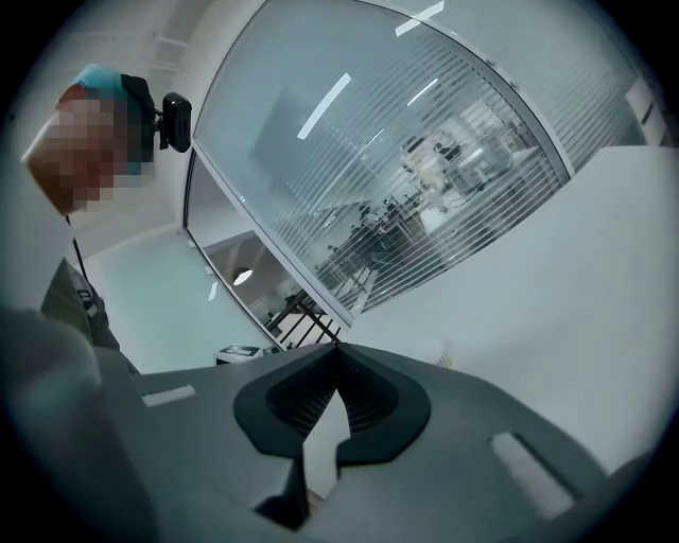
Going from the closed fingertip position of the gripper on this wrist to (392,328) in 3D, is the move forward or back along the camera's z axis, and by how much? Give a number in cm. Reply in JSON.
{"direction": "forward", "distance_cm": 35.8}

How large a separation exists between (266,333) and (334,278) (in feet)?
3.37

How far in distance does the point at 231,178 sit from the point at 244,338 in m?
1.18

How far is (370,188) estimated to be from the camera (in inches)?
19.67

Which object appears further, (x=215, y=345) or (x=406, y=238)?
(x=215, y=345)

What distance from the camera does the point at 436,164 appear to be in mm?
385

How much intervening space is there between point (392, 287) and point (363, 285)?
11.8 centimetres

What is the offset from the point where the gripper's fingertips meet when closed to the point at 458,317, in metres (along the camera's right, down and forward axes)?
(0.265, 0.062, 0.194)

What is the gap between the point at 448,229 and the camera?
44.1 centimetres

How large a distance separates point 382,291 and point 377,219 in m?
0.28

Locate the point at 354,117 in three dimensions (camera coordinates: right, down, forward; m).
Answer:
(0.041, -0.487, 0.413)

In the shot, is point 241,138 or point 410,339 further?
point 241,138

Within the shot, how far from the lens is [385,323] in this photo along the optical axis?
0.51 meters

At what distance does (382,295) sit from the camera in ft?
2.06

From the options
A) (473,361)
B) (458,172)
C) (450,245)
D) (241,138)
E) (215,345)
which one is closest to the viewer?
(473,361)

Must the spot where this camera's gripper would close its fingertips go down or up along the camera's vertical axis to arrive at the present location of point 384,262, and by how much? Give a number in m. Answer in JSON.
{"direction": "up", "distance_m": 0.065}

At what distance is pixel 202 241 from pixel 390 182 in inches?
70.48

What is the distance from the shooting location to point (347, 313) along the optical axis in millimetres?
737

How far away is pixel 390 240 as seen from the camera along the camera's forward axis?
53.9 cm

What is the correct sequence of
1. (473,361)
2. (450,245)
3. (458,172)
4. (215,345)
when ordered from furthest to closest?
(215,345) > (450,245) > (458,172) > (473,361)

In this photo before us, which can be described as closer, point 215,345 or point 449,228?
point 449,228

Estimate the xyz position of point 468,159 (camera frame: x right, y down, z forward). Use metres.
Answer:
(0.360, -0.303, 0.336)

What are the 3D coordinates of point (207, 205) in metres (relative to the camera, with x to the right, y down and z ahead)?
(-1.404, -0.631, 1.320)

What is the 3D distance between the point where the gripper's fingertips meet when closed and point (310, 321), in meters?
2.21

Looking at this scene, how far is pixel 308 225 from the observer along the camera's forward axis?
652 millimetres

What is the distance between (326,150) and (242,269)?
343.2 centimetres

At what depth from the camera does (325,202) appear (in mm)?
585
